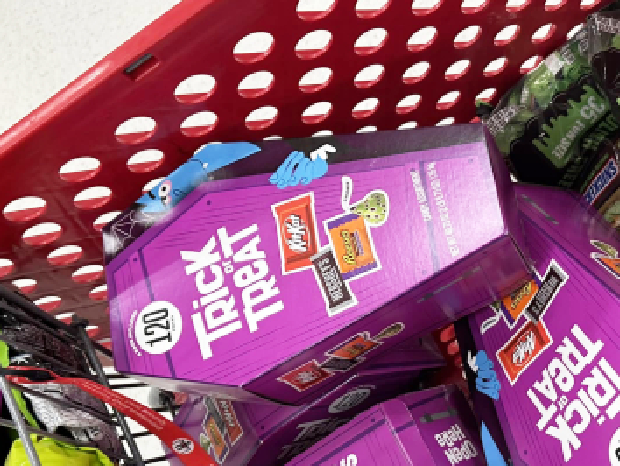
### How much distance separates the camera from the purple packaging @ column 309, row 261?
1.35 m

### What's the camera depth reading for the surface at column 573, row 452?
1.36 m

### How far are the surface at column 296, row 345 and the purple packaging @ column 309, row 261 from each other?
0.08 m

